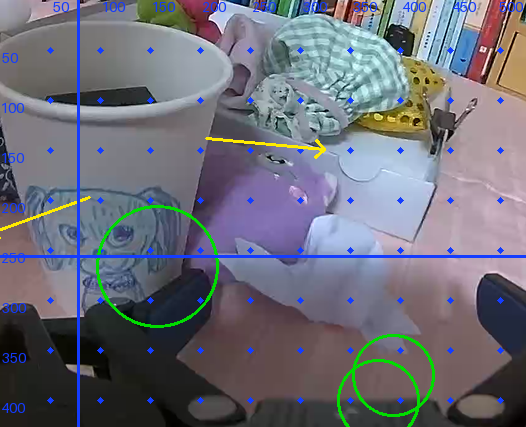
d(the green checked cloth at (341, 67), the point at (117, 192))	7 inches.
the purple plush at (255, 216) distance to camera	7 inches.
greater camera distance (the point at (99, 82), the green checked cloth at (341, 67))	The green checked cloth at (341, 67).
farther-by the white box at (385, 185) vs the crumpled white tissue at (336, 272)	2 inches.
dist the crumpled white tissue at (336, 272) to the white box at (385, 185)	3 inches.
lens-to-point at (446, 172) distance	11 inches.
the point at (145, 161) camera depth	4 inches.
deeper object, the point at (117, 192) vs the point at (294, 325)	The point at (294, 325).
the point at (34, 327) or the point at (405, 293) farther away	The point at (405, 293).
